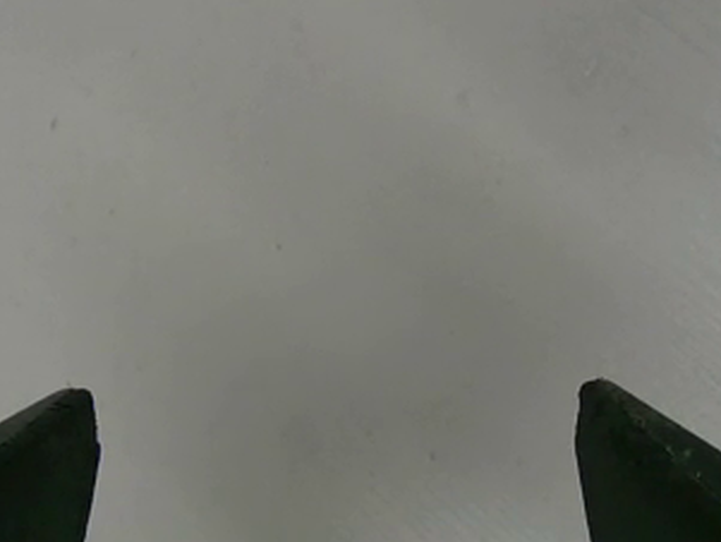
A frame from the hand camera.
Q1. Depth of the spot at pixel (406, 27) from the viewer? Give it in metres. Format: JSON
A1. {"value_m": 0.283}

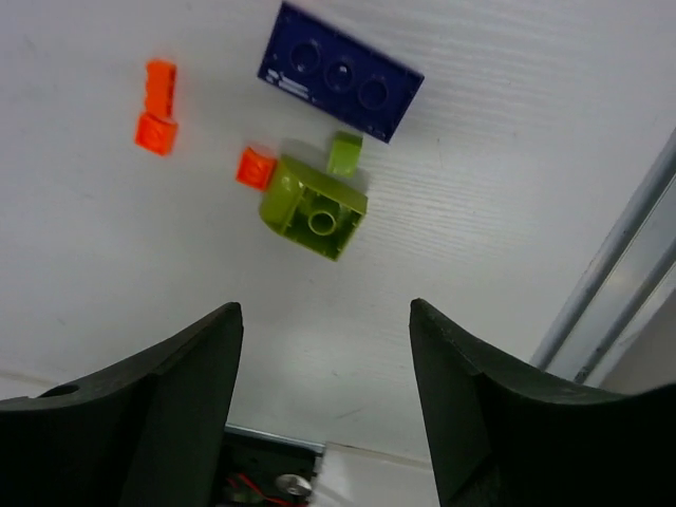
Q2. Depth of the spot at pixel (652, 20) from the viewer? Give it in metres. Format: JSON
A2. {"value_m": 0.160}

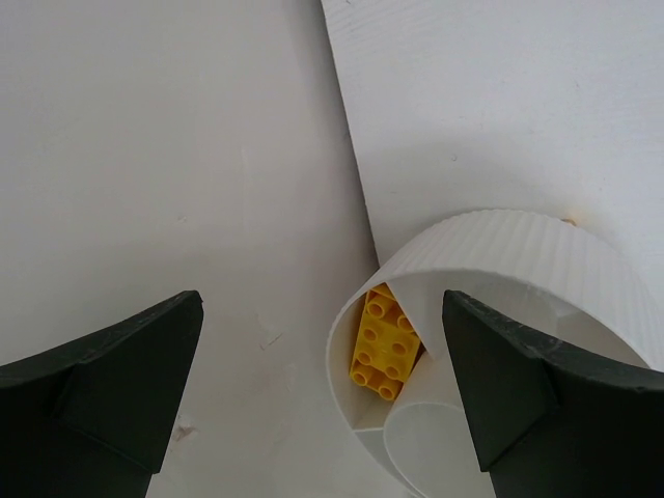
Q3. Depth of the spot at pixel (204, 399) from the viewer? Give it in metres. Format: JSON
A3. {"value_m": 0.175}

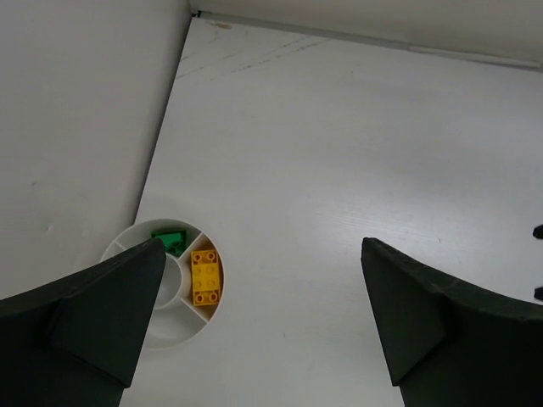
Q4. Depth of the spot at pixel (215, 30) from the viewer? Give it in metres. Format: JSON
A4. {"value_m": 0.576}

